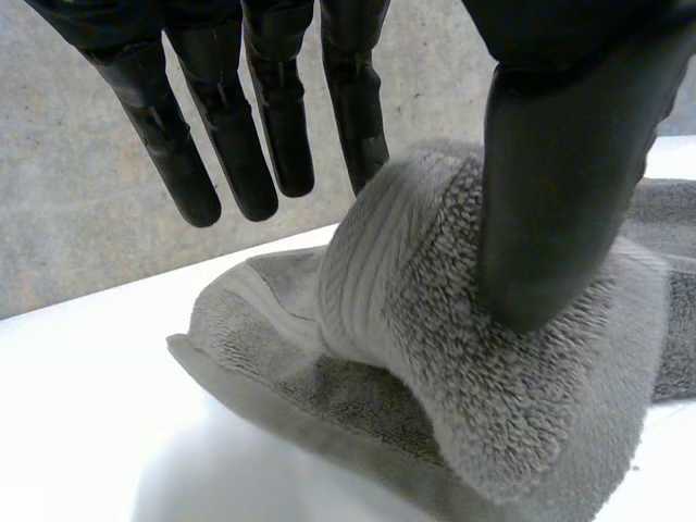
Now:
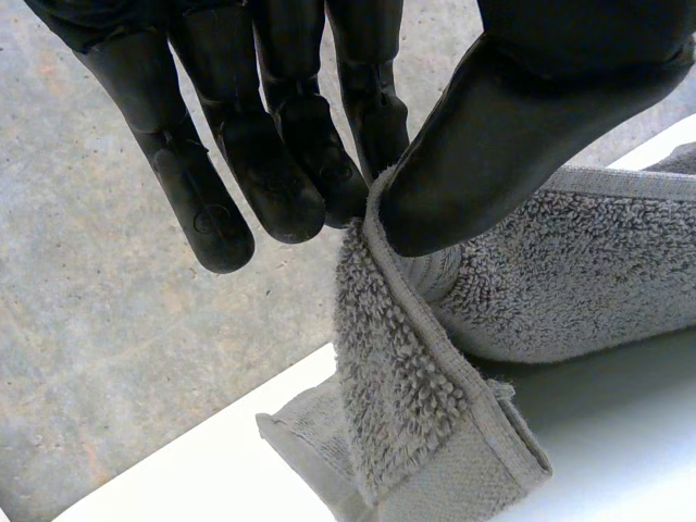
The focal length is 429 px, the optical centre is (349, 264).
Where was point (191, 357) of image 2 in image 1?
[133, 224]
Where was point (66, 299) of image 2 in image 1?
[24, 141]
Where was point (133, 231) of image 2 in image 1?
[100, 95]
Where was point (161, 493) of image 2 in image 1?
[82, 326]
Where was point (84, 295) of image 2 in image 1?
[42, 141]
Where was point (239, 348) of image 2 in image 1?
[178, 229]
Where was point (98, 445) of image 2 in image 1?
[33, 277]
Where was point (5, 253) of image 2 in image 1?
out of view
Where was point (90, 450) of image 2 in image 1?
[26, 279]
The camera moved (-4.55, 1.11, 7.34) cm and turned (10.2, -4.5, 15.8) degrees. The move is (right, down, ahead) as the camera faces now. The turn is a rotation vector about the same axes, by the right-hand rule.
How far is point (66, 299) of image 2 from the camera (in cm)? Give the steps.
Same point in image 1: (24, 141)
Lens distortion: small
Without the rotation = (24, 141) rotated by (-10.2, 4.5, -15.8) degrees = (69, 305)
Shift in y = 305 - 299 = 6 px, too small to triangulate
Estimated depth: about 48.4 cm
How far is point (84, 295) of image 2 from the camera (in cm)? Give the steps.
Same point in image 1: (42, 141)
Lens distortion: small
Without the rotation = (42, 141) rotated by (-10.2, 4.5, -15.8) degrees = (85, 300)
Shift in y = 300 - 295 = 5 px, too small to triangulate
Estimated depth: about 49.0 cm
